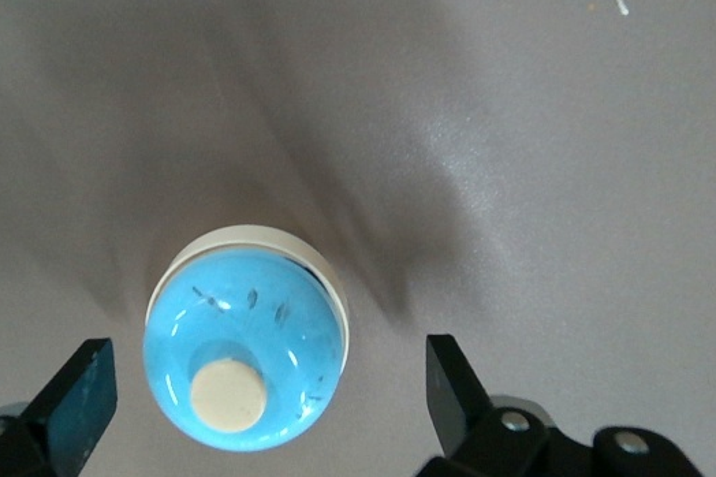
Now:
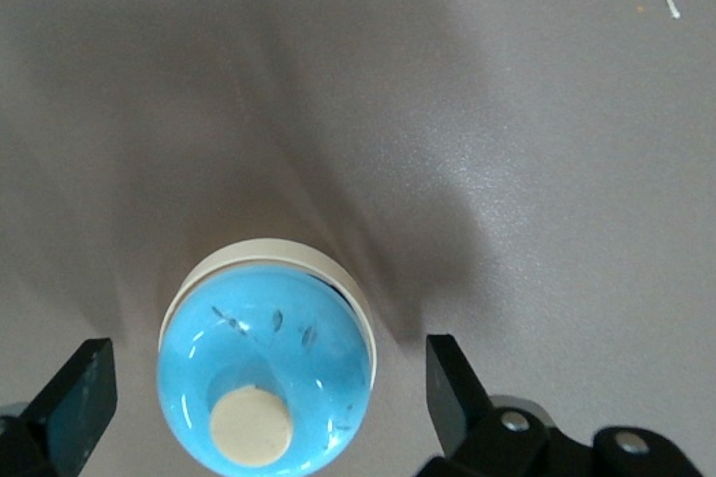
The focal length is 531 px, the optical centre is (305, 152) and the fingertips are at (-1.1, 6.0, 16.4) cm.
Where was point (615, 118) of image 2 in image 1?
[571, 109]
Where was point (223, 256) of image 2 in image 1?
[207, 240]
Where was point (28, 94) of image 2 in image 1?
[32, 84]
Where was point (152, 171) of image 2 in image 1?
[144, 159]
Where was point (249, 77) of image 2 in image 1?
[240, 72]
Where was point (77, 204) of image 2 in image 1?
[75, 189]
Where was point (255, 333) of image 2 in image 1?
[232, 310]
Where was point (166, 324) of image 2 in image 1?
[152, 302]
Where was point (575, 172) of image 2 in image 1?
[535, 160]
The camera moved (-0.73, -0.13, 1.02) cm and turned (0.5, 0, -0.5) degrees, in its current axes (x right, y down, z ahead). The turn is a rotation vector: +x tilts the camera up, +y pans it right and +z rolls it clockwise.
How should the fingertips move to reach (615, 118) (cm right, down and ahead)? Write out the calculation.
In image 1: (571, 109)
Lens distortion: small
Without the rotation = (571, 109) rotated by (-0.5, 0, 0.5) degrees = (571, 116)
Shift in x = 571 − 615 = -44 px
Pixels from centre = 571 − 305 = 266 px
Depth = (focal length × move right − pixels from centre × move ahead) ÷ shift = (531 × (-0.73) − 266 × 1.02) ÷ (-44) = (-387.63 − 271.32) ÷ (-44) = -658.95 ÷ (-44) = 15.0 cm
Right of the camera = (x − centre x) × depth ÷ focal length = (615 − 305) × 15.0 ÷ 531 = 8.8 cm
Down from the camera = (y − centre y) × depth ÷ focal length = (118 − 152) × 15.0 ÷ 531 = -1.0 cm
From the fingertips = (right, down, depth) − fingertips = (8.8, -1.0, 15.0) − (-1.1, 6.0, 16.4) = (9.9, -7.0, -1.4) cm
Between the fingers? no
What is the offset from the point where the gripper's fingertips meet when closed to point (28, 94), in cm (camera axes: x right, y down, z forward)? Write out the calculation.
In image 1: (32, 84)
Lens distortion: small
Without the rotation = (32, 84) rotated by (-0.5, 0, 0.5) degrees = (33, 86)
Shift in y = 86 − 94 = -8 px, too small to triangulate
Depth by eye ≈ 15.1 cm
Right of the camera = (x − centre x) × depth ÷ focal length = (28 − 305) × 15.1 ÷ 531 = -7.9 cm
Down from the camera = (y − centre y) × depth ÷ focal length = (94 − 152) × 15.1 ÷ 531 = -1.6 cm
From the fingertips = (right, down, depth) − fingertips = (-7.9, -1.6, 15.1) − (-1.1, 6.0, 16.4) = (-6.8, -7.6, -1.3) cm
Between the fingers? no
